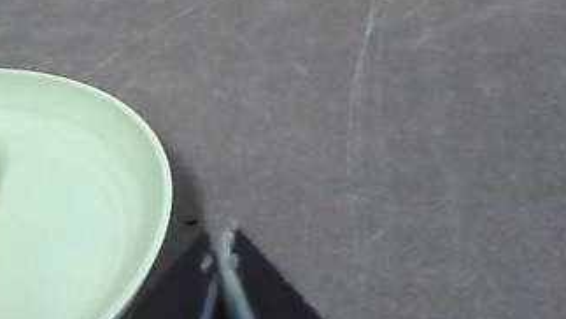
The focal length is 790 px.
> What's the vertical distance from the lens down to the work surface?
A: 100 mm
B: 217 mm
B
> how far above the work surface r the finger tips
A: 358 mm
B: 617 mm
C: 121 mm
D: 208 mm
C
